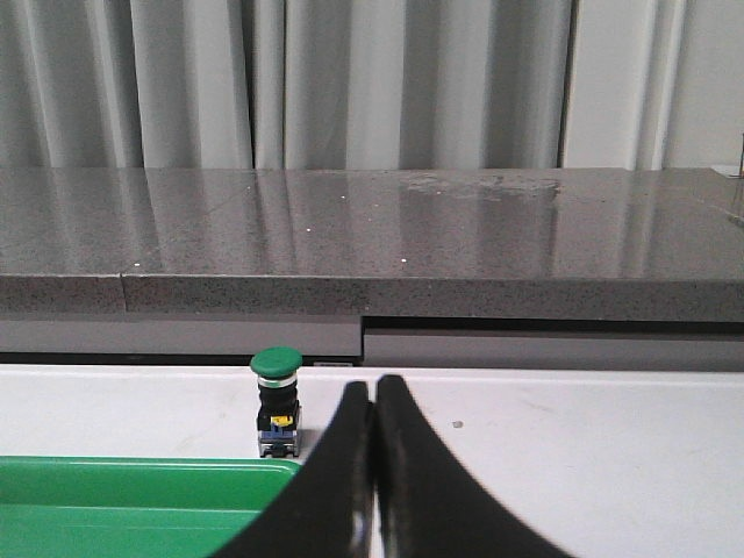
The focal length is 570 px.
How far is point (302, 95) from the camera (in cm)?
108.7
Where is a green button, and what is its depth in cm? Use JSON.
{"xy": [277, 360], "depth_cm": 42.9}
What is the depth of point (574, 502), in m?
0.39
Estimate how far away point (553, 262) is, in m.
0.57
